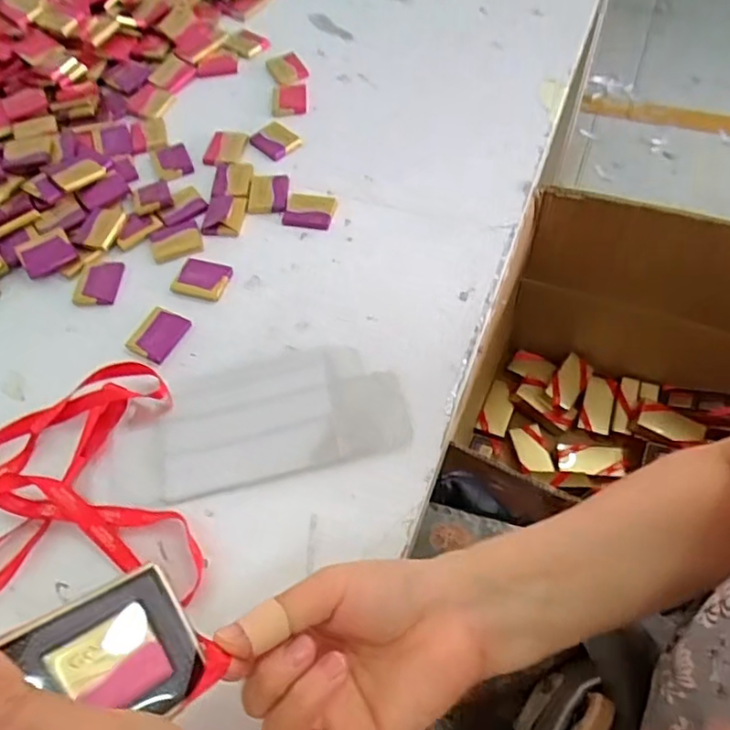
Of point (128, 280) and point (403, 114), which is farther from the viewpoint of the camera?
point (403, 114)

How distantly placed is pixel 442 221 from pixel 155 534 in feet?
1.032

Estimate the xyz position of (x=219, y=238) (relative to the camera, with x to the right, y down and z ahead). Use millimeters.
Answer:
(-119, -103, 495)

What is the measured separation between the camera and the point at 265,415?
0.408 metres

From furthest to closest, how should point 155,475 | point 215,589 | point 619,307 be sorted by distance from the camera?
point 619,307 → point 155,475 → point 215,589

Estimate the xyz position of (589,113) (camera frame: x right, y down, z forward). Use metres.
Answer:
(0.608, -0.680, 1.647)

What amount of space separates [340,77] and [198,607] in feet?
1.646

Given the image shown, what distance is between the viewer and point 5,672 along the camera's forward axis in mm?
199

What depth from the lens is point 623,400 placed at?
3.789ft

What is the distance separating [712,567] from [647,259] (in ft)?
2.353

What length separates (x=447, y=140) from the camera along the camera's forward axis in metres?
0.554

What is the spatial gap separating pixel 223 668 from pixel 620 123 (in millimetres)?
1777

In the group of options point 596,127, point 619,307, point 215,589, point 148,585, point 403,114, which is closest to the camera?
point 148,585

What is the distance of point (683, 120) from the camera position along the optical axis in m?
1.679

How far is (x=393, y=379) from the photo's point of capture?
414mm

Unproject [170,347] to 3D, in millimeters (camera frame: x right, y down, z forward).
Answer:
(-142, -13, 443)

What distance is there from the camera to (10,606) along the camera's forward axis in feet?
1.166

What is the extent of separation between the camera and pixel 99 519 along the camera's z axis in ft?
1.219

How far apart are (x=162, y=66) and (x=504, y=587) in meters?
0.603

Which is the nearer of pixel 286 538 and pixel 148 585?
pixel 148 585

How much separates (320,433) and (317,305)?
0.110 meters

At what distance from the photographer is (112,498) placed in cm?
38.0

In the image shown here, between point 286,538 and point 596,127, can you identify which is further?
point 596,127
